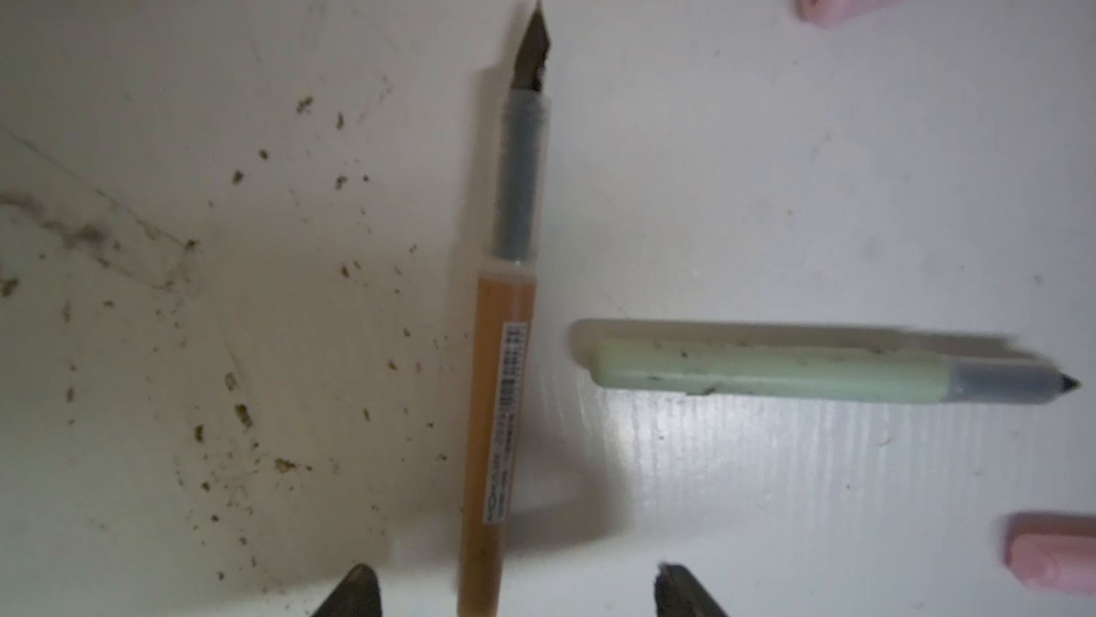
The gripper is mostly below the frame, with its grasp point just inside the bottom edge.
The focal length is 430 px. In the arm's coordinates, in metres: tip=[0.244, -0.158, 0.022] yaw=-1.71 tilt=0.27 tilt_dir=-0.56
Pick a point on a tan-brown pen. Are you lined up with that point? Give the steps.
Tan-brown pen: at (501, 387)
Going straight down, the gripper lands at: (510, 544)
Error right in the image ≈ -0.003 m
Error up in the image ≈ 0.043 m
Image right, in the arm's axes = (cos(yaw), sin(yaw)) = (cos(-1.71), sin(-1.71)) = (-0.139, -0.990)
Image up, in the arm's axes = (-sin(yaw), cos(yaw)) = (0.990, -0.139)
Move = error right * image right + error up * image up = -0.003 * (-0.139, -0.990) + 0.043 * (0.990, -0.139) = (0.043, -0.003) m
New position = tip + move = (0.244, -0.158) + (0.043, -0.003) = (0.287, -0.161) m
Length of the move = sqrt(0.043^2 + (-0.003)^2) = 0.043 m
Lined up (within 0.02 m)? 0.043 >= 0.02, so no
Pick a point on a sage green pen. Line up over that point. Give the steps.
Sage green pen: at (810, 369)
Going straight down, the gripper lands at: (510, 544)
Error right in the image ≈ 0.063 m
Error up in the image ≈ 0.044 m
Image right, in the arm's axes = (cos(yaw), sin(yaw)) = (cos(-1.71), sin(-1.71)) = (-0.139, -0.990)
Image up, in the arm's axes = (-sin(yaw), cos(yaw)) = (0.990, -0.139)
Move = error right * image right + error up * image up = 0.063 * (-0.139, -0.990) + 0.044 * (0.990, -0.139) = (0.035, -0.068) m
New position = tip + move = (0.244, -0.158) + (0.035, -0.068) = (0.279, -0.226) m
Length of the move = sqrt(0.035^2 + (-0.068)^2) = 0.076 m
Lined up before moving (within 0.02 m)? 0.076 >= 0.02, so no
